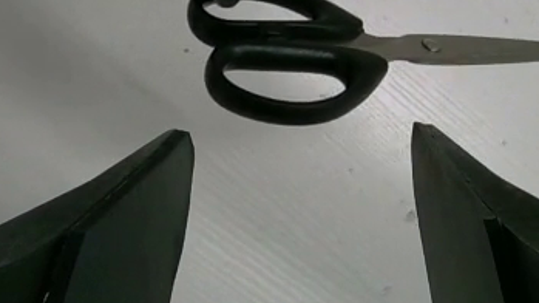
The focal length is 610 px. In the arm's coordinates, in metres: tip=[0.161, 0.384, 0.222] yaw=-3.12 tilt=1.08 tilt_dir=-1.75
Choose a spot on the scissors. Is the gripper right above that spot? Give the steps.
Scissors: at (366, 48)
Going straight down, the gripper lands at: (188, 158)
Gap right in the image ≈ 0.039 m
Gap up in the image ≈ 0.033 m
Image right, in the arm's axes = (cos(yaw), sin(yaw)) = (cos(-3.12), sin(-3.12)) = (-1.000, -0.022)
Image up, in the arm's axes = (-sin(yaw), cos(yaw)) = (0.022, -1.000)
Move = gap right × image right + gap up × image up = 0.039 × (-1.000, -0.022) + 0.033 × (0.022, -1.000) = (-0.038, -0.034) m
Target = tip + move = (0.161, 0.384) + (-0.038, -0.034) = (0.123, 0.350) m
Distance to move = √((-0.038)² + (-0.034)²) = 0.051 m
Lined up (within 0.02 m)? 0.051 ≥ 0.02, so no
